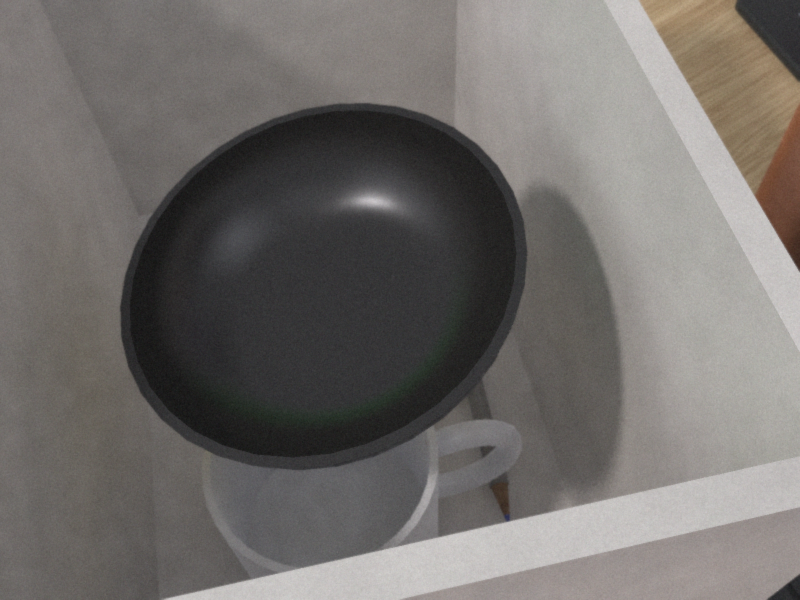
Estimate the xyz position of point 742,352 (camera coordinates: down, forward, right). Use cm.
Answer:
(1.2, 18.8, 7.7)

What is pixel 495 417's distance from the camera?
0.40 metres

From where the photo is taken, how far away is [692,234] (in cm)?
20.1

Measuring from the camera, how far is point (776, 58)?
0.53 meters

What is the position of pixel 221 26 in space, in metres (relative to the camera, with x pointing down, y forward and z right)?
(-0.125, 0.383, -0.081)

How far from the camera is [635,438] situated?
0.887 feet

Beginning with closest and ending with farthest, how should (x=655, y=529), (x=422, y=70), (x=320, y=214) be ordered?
(x=655, y=529)
(x=320, y=214)
(x=422, y=70)

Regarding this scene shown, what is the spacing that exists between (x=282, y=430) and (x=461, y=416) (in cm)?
17.1

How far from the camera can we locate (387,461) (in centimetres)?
38.2

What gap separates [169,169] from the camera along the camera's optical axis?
449mm

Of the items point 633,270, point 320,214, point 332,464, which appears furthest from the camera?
point 320,214

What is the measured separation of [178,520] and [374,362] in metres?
0.17

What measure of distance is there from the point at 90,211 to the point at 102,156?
0.06 metres

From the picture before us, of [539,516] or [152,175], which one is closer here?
[539,516]

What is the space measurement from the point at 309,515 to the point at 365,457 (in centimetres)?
17.0

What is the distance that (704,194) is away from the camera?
0.19 metres

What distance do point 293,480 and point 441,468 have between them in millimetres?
67

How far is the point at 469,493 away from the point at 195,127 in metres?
0.23

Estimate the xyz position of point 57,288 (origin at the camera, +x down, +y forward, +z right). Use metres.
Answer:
(-0.004, 0.302, -0.123)

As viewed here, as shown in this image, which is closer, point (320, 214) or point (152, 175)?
point (320, 214)

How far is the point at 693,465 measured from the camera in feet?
0.75

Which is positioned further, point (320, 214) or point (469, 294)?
point (320, 214)

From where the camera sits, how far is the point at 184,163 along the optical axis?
0.45m
